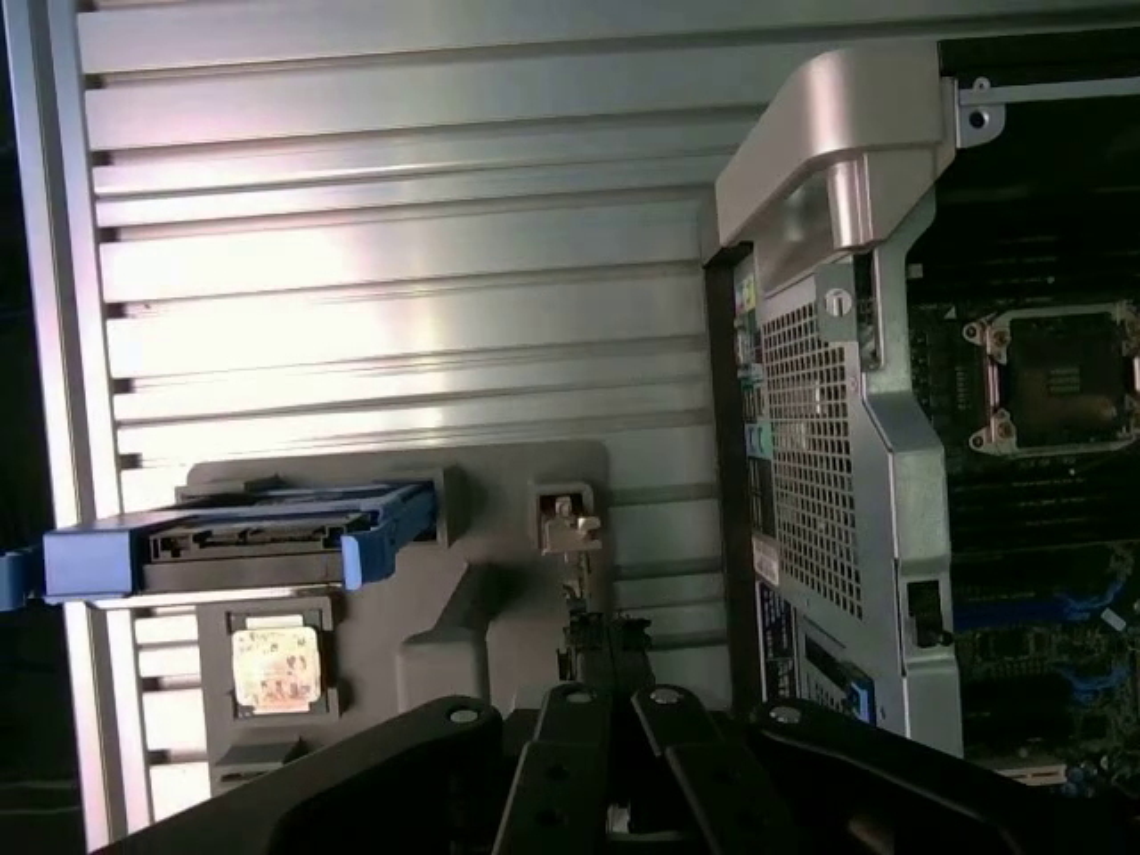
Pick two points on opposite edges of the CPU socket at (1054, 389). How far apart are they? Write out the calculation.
Real span ≈ 7.5 cm
Endpoints: (1049, 309), (1058, 453)
Span in pixels = √((1058 − 1049)² + (453 − 309)²) = 144 px
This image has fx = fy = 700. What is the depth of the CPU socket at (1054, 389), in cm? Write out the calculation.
Depth = focal length × real span / span in pixels = 700 × 7.5 / 144 = 36.5 cm
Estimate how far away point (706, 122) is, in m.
0.369
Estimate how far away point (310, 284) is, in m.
0.372
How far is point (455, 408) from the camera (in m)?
0.376
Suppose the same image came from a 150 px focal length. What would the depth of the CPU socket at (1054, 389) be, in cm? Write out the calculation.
Depth = focal length × real span / span in pixels = 150 × 7.5 / 144 = 7.8 cm
